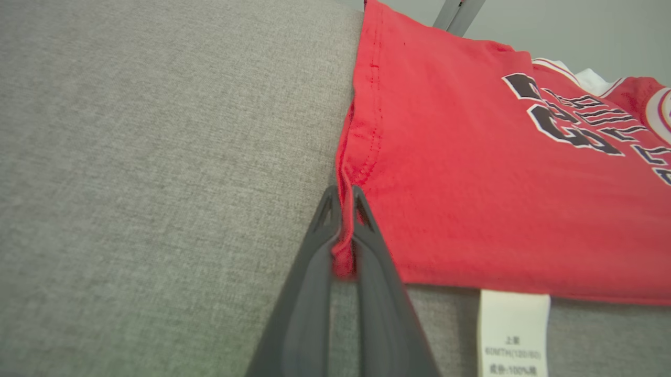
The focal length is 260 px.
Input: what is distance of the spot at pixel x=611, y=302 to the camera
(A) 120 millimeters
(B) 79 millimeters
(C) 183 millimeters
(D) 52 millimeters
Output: (A) 120 millimeters
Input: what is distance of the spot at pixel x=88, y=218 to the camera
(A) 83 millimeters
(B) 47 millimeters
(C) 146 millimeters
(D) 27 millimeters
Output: (A) 83 millimeters
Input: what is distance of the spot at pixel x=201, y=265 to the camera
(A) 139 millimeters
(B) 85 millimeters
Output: (B) 85 millimeters
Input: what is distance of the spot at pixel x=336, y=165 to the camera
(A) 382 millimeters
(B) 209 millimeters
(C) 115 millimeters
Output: (C) 115 millimeters
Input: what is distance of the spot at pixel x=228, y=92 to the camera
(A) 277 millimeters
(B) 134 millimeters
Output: (B) 134 millimeters
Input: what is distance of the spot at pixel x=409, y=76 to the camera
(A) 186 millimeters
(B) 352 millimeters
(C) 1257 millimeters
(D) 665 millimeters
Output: (A) 186 millimeters
